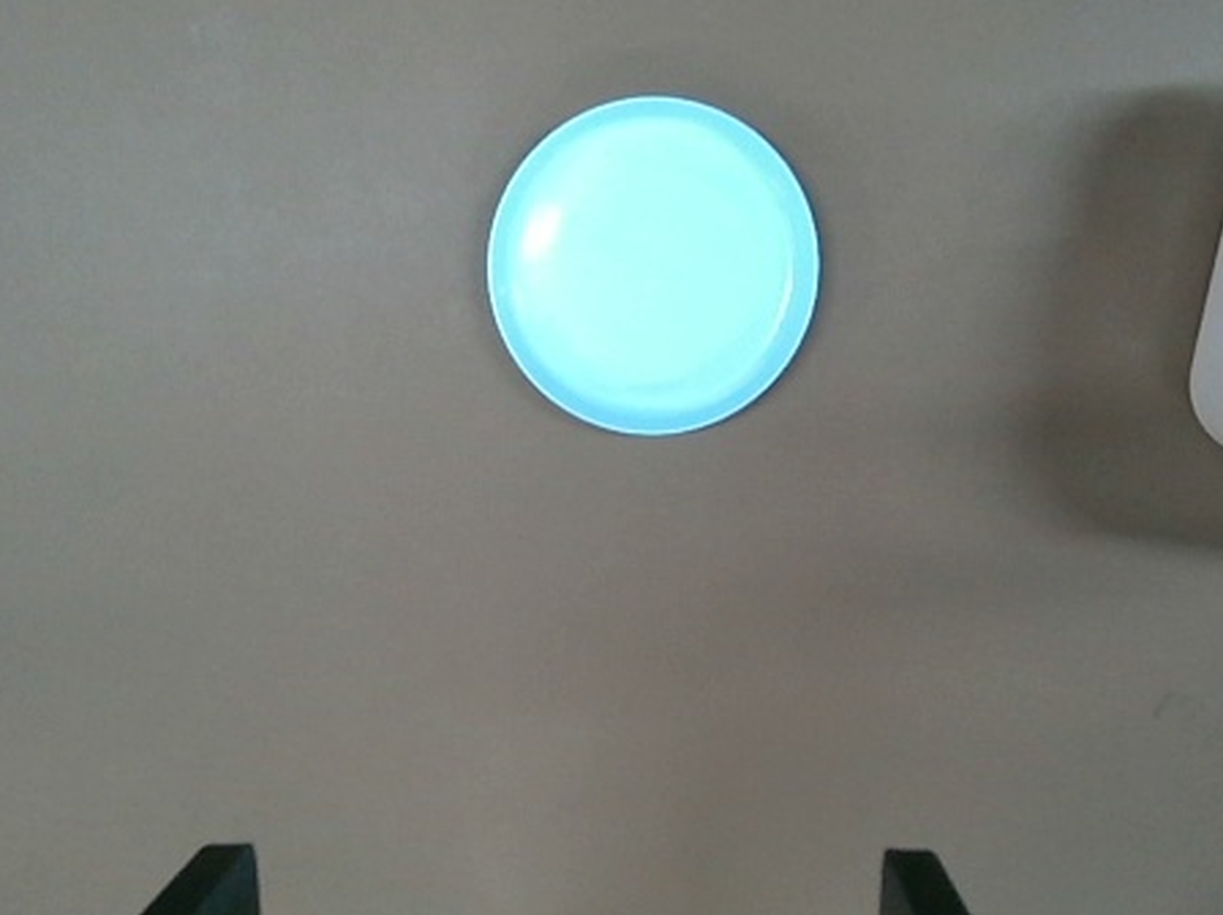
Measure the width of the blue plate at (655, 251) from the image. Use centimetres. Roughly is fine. 19
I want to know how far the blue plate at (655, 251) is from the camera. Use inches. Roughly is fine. 24
